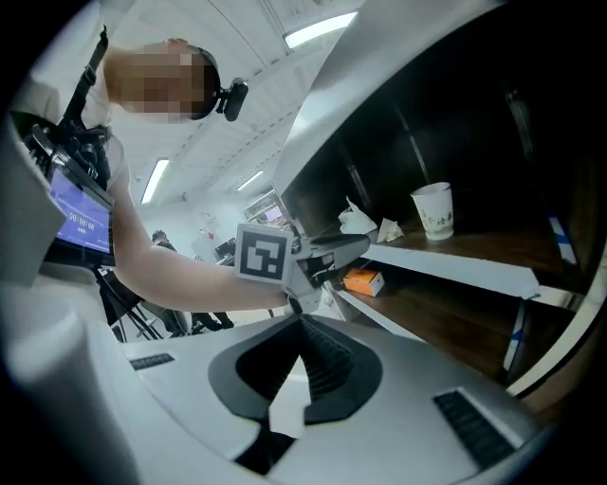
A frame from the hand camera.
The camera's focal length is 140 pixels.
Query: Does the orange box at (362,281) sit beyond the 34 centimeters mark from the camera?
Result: Yes
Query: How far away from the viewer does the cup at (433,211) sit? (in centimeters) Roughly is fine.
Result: 19 centimeters
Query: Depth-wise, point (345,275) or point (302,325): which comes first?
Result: Point (302,325)
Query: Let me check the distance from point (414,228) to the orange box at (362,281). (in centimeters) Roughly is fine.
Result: 33 centimeters
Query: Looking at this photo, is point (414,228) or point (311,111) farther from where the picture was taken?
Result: Point (414,228)
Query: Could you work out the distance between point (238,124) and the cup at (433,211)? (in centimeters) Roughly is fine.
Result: 311 centimeters
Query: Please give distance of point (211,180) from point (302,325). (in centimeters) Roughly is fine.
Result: 454 centimeters
